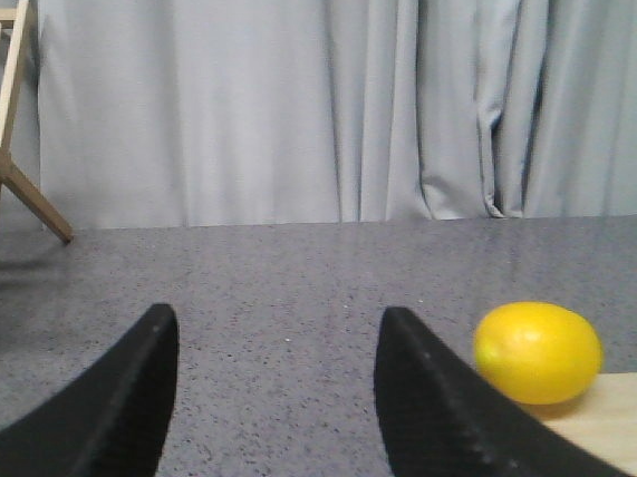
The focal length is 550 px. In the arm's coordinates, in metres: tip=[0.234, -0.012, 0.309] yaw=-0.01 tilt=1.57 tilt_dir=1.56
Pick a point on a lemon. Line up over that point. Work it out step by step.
Lemon: at (537, 351)
Spot straight below the gripper: below the picture
Error right in the picture: about 0.153 m
Error up in the picture: about 0.178 m
Picture right, in the arm's axes = (cos(yaw), sin(yaw)) = (cos(-0.01), sin(-0.01)) = (1.000, -0.010)
Picture up, in the arm's axes = (-sin(yaw), cos(yaw)) = (0.010, 1.000)
Move = error right * picture right + error up * picture up = 0.153 * (1.000, -0.010) + 0.178 * (0.010, 1.000) = (0.155, 0.176) m
Goal = tip + move = (0.234, -0.012) + (0.155, 0.176) = (0.389, 0.164) m
Distance to move = sqrt(0.155^2 + 0.176^2) = 0.235 m
Lined up before moving (within 0.02 m)? 0.235 >= 0.02, so no
